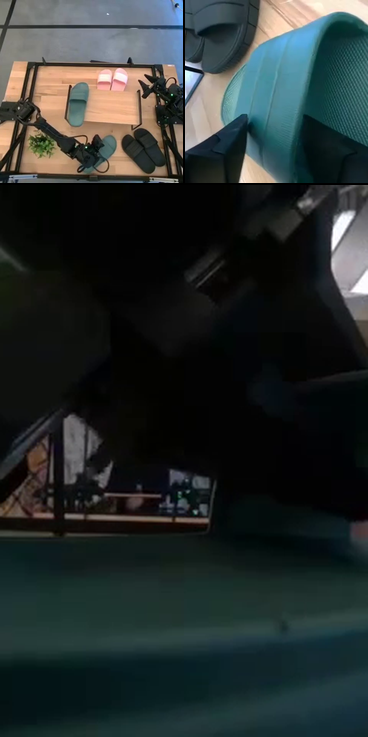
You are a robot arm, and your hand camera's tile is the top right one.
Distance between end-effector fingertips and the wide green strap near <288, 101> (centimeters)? roughly 2.7 centimeters
